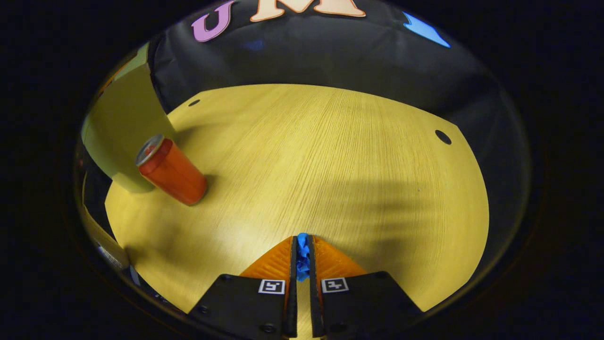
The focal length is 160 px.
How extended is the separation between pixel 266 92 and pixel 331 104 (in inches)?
7.67

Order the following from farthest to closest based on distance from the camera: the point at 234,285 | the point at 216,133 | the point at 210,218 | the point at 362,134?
the point at 216,133 > the point at 362,134 > the point at 210,218 > the point at 234,285

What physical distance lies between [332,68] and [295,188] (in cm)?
38.3

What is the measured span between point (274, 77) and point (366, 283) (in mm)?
549

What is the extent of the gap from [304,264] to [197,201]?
17.0 cm

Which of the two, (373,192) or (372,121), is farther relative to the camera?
(372,121)

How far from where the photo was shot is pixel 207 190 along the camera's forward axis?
19.7cm

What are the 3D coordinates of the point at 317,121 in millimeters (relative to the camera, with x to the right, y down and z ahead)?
(35, -133, 264)

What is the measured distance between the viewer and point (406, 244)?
0.457ft

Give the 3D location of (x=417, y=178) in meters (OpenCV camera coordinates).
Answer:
(0.183, -0.012, 0.190)

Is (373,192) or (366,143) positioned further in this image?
(366,143)

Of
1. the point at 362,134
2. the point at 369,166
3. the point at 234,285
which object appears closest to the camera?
the point at 234,285

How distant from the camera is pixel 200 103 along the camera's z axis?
1.296 feet

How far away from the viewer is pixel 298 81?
0.370m

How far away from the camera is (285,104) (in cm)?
30.7

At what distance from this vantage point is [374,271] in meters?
0.127

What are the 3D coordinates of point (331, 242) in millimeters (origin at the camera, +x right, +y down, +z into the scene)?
(35, 68, 152)

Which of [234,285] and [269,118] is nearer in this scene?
[234,285]

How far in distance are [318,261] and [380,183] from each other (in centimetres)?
14.6

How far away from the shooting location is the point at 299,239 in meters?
0.138

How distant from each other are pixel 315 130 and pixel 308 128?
0.014 meters

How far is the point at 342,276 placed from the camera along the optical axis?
7.8 centimetres

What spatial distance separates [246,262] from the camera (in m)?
0.142
